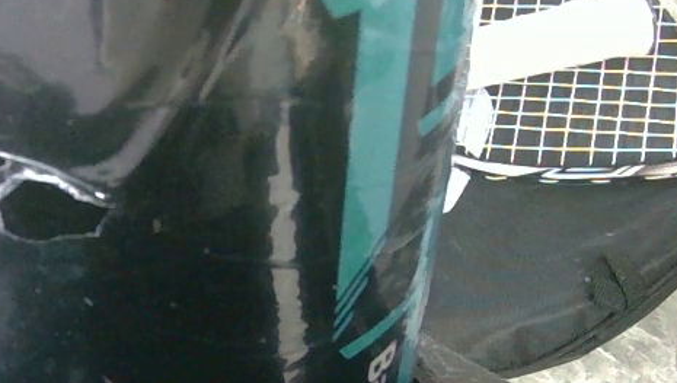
Q: Looking at this photo, what's the depth of point x=335, y=204 in cm?
A: Approx. 6.4 cm
Q: Taking depth into account, what's the distance between the dark tube seen at x=210, y=152 and point x=548, y=211 in cm?
A: Approx. 25.0 cm
Q: in the picture how much farther away point x=548, y=211 is than the dark tube seen at x=210, y=152
Answer in cm.
A: Approx. 22.8 cm
Q: What's the camera depth reading for point x=638, y=10 in cm?
A: Approx. 27.6 cm
Q: How far is point x=67, y=197 from me, looking through this camera in cm?
A: Approx. 5.6 cm
Q: How far does point x=172, y=372 lie from the point of view of this shot in cm?
A: Approx. 6.5 cm
